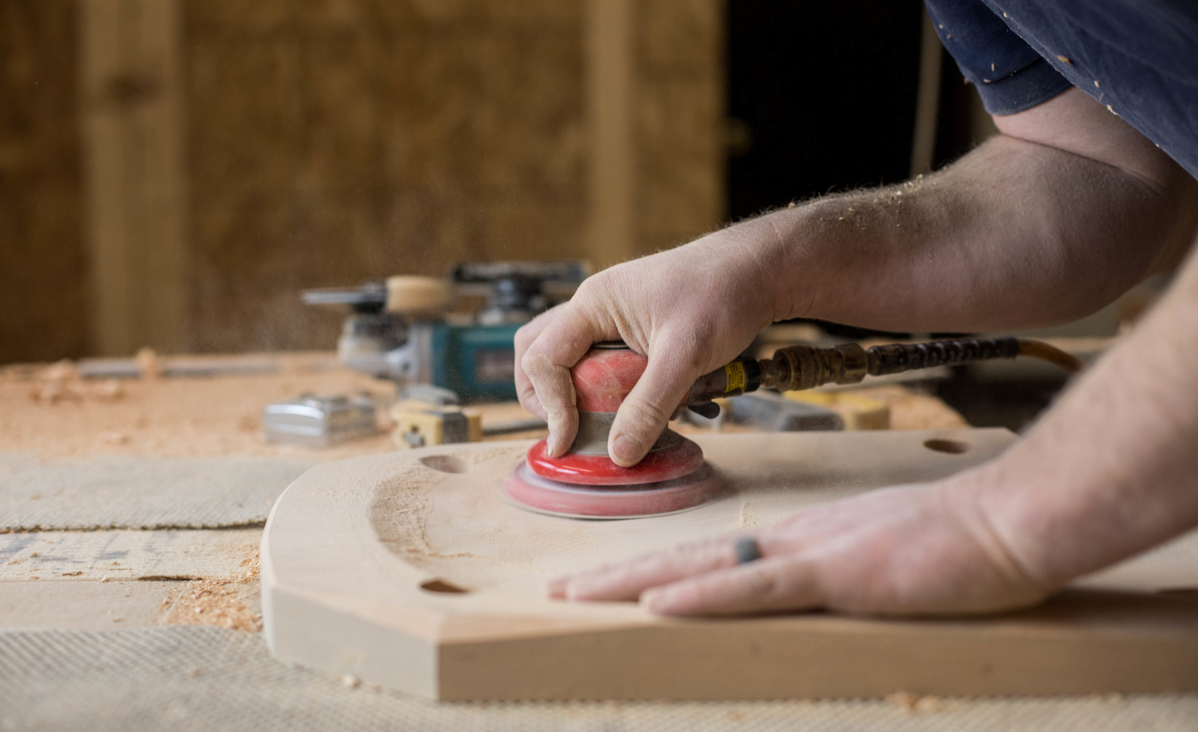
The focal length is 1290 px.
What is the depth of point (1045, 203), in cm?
99.5
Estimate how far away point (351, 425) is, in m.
1.269
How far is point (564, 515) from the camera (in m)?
0.878
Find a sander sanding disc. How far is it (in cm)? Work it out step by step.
Pixel: (610, 495)
Endpoints: (504, 495), (722, 488)
Size in pixels = sqrt((722 - 504)**2 + (495 - 488)**2) = 218 px
Real size ~ 15.0 cm
Depth = focal length * real size / size in pixels = 1290 * 15.0 / 218 = 88.8 cm
